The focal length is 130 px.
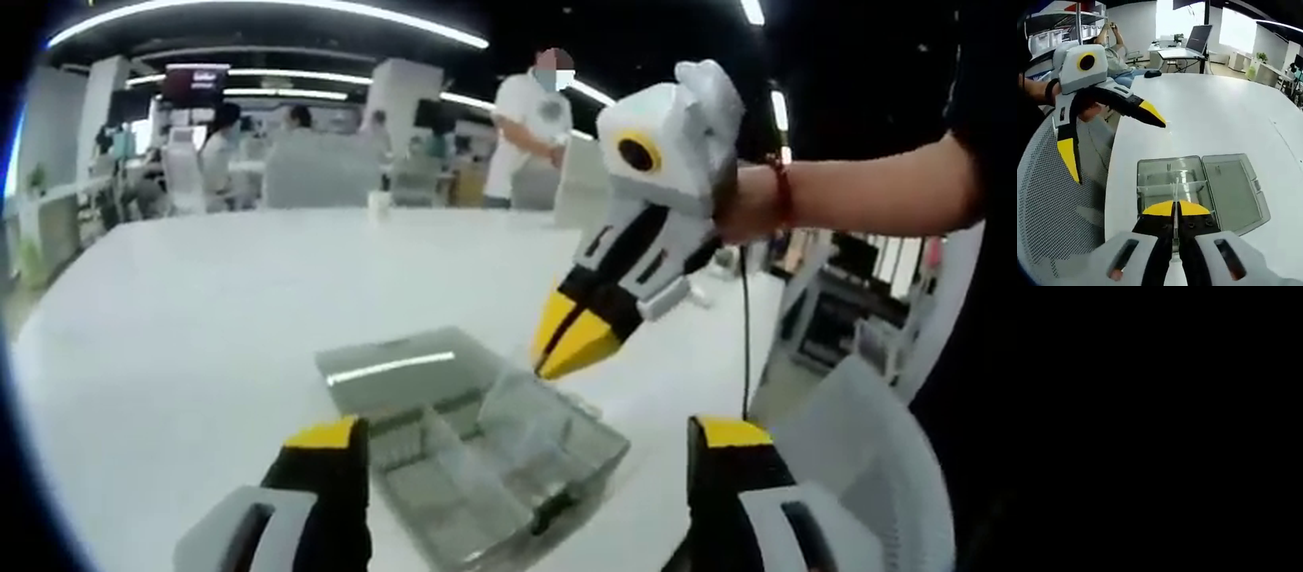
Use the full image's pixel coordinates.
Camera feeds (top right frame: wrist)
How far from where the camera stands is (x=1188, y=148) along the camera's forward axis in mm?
301

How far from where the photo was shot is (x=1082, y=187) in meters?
0.222

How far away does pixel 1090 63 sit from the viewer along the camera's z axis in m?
0.122

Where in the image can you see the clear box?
(1168, 184)

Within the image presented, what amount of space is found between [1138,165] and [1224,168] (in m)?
0.170

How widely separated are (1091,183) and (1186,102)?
406 mm

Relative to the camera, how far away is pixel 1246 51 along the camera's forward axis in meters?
2.988

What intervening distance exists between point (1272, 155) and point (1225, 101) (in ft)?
0.957

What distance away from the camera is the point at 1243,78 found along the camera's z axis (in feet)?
9.340

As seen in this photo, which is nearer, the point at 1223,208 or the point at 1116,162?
the point at 1223,208

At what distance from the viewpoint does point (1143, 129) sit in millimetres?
355

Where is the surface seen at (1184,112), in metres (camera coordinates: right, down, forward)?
(0.080, -0.099, 0.396)

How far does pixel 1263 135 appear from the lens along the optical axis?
1.039 ft

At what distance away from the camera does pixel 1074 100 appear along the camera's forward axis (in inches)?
5.47

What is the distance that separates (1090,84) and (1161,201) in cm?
23.3

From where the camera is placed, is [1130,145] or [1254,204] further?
[1130,145]

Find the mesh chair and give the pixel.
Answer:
(1048, 202)

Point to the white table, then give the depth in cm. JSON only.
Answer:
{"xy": [1233, 114], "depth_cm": 39.1}

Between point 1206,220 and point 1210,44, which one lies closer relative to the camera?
point 1206,220

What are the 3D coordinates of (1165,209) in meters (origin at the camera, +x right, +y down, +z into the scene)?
(0.003, 0.052, 0.088)
